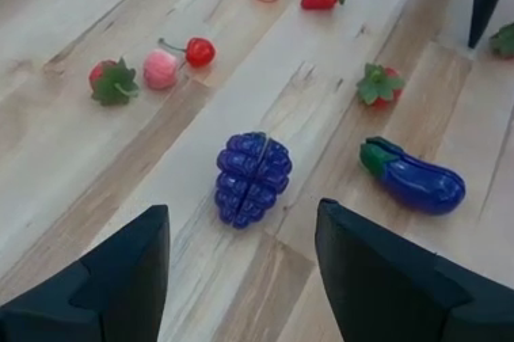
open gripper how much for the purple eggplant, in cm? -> 3.2 cm
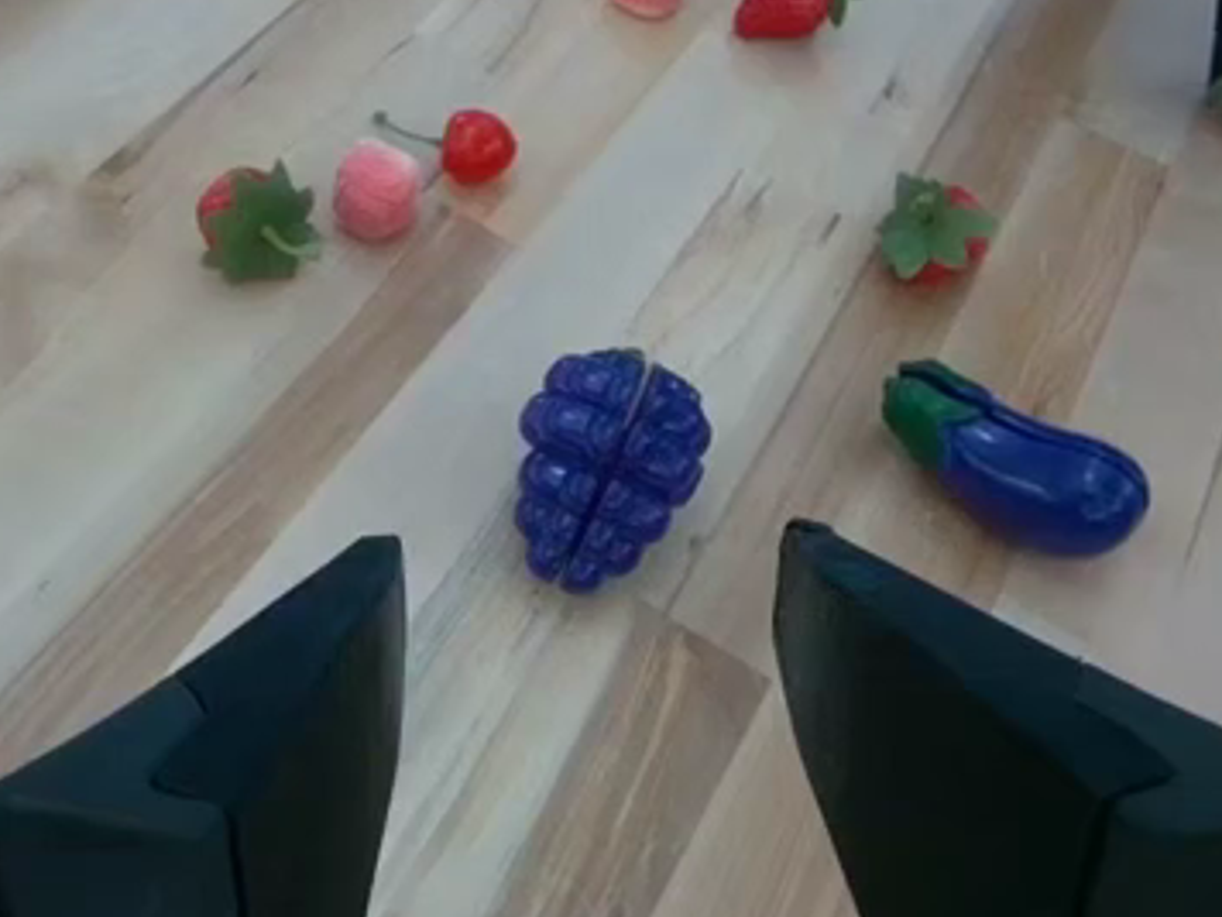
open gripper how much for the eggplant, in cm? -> 3.2 cm
